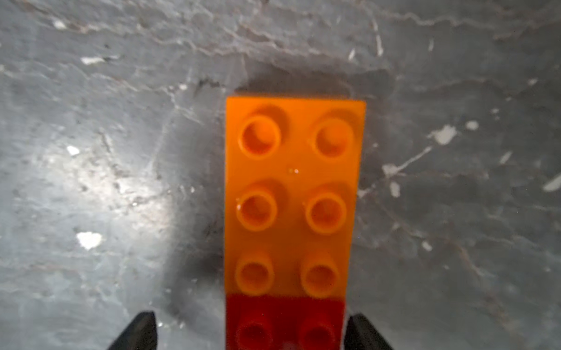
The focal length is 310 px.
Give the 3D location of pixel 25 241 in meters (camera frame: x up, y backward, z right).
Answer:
(-0.020, -0.096, -0.082)

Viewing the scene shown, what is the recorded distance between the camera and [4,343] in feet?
0.350

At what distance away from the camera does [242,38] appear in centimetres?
8.3

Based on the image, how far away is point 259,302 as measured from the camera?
0.272 feet

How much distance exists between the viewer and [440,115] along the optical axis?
9.2 cm

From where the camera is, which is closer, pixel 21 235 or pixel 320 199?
pixel 320 199

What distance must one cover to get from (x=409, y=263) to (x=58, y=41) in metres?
0.122

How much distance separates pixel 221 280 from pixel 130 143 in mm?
50

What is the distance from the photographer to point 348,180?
7.5 cm

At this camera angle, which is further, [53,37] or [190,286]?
[190,286]

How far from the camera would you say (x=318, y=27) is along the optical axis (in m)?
0.083

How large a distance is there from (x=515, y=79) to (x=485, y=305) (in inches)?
2.68

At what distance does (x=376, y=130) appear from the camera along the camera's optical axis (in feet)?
0.304

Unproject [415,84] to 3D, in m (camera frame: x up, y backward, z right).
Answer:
(0.024, -0.089, 0.037)

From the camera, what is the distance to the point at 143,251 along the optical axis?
0.326 feet

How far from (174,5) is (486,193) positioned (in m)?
0.104

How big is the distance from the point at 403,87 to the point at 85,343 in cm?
13.0

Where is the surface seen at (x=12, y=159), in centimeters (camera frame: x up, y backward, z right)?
(0.4, -8.8, -8.1)

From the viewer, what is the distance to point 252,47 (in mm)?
84

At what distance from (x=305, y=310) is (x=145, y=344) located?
44 millimetres

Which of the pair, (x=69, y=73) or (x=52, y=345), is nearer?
(x=69, y=73)
